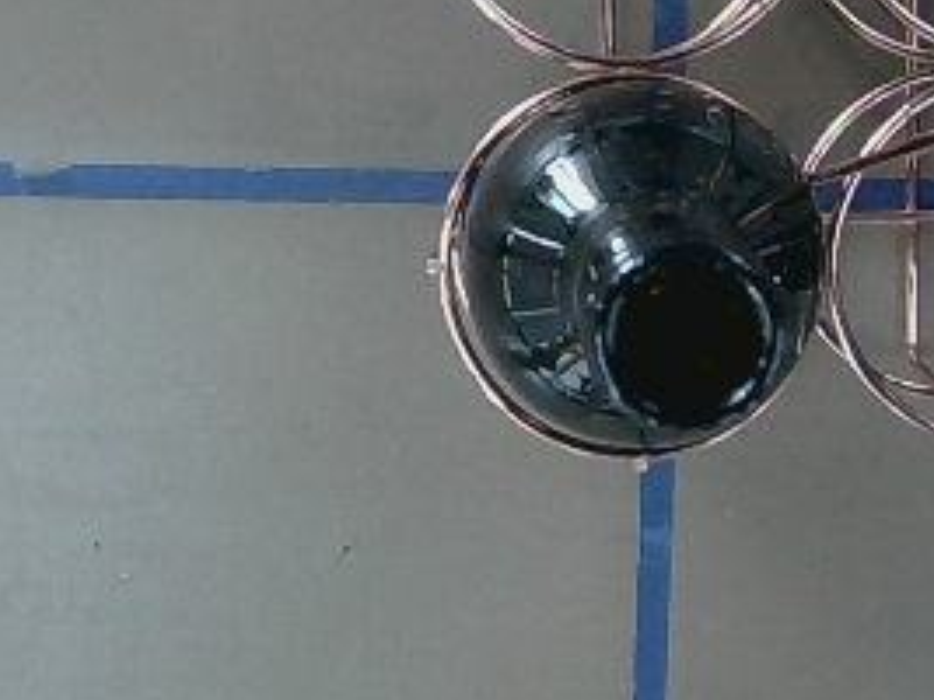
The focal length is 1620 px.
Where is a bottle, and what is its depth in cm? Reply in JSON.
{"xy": [648, 334], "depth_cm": 21.8}
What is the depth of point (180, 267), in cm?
47.5
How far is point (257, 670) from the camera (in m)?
0.490
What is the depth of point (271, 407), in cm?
48.0
